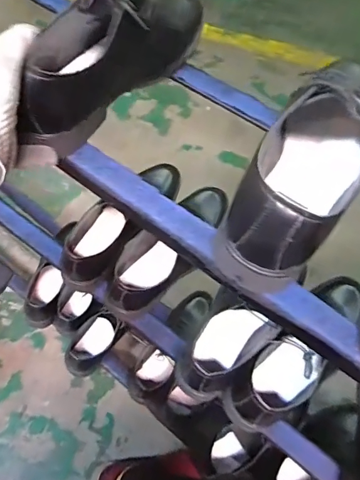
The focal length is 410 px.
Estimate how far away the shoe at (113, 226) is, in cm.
67.1
